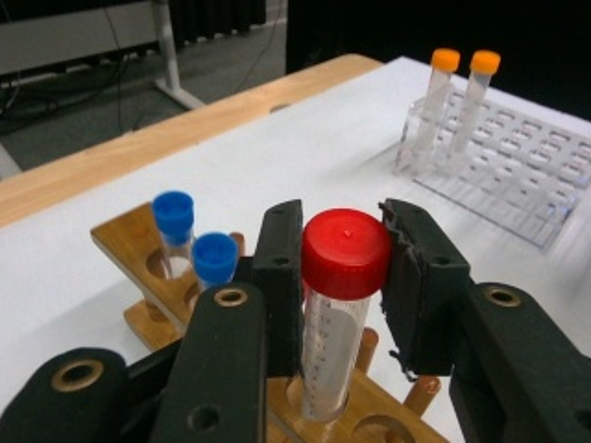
foreground pick, the spot at (x=37, y=346) vs the spot at (x=76, y=279): spot at (x=37, y=346)
the spot at (x=398, y=61) camera distance (cm): 62.8
the spot at (x=348, y=364) → the spot at (x=202, y=185) length (cm): 29.4
camera-to-spot at (x=202, y=185) distance (cm): 37.2
farther from lens, the spot at (x=211, y=272) or the spot at (x=348, y=364): spot at (x=211, y=272)
depth reading for the spot at (x=189, y=98) (cm): 176.9
